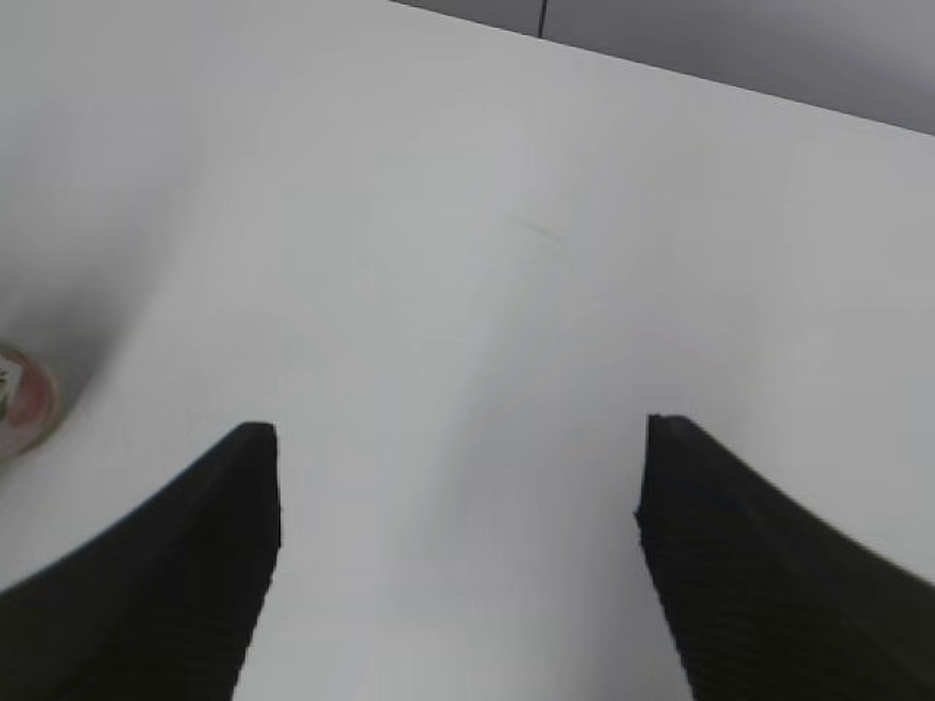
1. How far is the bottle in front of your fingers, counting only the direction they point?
217 mm
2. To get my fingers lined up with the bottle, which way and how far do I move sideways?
left: 211 mm
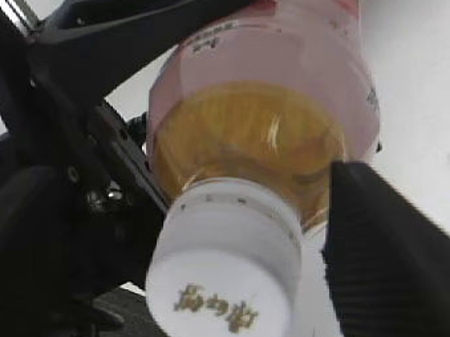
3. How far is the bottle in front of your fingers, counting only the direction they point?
22 mm
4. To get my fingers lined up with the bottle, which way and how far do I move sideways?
right: 15 mm
